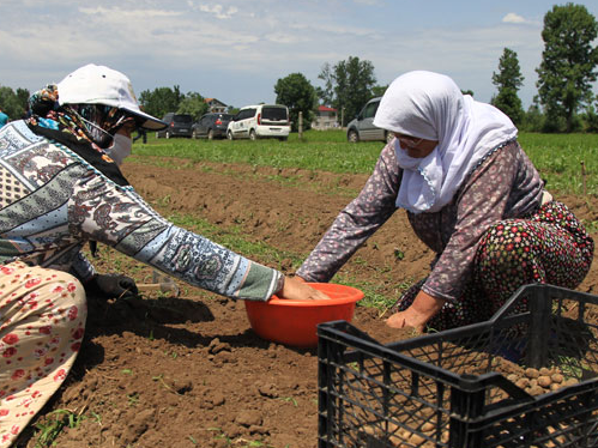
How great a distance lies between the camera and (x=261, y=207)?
251 inches

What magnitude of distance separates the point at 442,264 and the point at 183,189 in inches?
226

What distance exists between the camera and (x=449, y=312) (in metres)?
2.94

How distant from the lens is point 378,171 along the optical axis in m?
2.85

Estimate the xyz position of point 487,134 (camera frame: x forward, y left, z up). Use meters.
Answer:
(2.53, -0.76, 0.36)

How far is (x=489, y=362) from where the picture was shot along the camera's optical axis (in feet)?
7.19

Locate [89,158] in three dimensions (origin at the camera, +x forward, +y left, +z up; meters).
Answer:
(2.18, 0.74, 0.23)

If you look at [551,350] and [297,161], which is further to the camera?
[297,161]

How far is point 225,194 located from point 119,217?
532 cm

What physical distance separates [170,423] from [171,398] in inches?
4.3

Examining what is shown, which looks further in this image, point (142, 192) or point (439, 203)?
point (142, 192)

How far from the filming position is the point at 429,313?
2.53m

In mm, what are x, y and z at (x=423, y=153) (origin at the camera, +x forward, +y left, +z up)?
(2587, -518, 292)

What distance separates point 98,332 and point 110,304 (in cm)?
34

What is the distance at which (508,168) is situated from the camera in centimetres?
251

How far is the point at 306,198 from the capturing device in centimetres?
719

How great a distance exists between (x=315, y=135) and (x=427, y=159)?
92.2ft

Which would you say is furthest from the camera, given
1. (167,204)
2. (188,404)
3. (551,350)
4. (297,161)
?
(297,161)

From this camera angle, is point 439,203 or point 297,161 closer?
point 439,203

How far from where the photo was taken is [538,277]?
2442 millimetres

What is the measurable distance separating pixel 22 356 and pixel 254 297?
0.82 m

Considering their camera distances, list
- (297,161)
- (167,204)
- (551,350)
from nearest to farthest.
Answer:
1. (551,350)
2. (167,204)
3. (297,161)

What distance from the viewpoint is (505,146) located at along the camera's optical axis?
2.53 meters
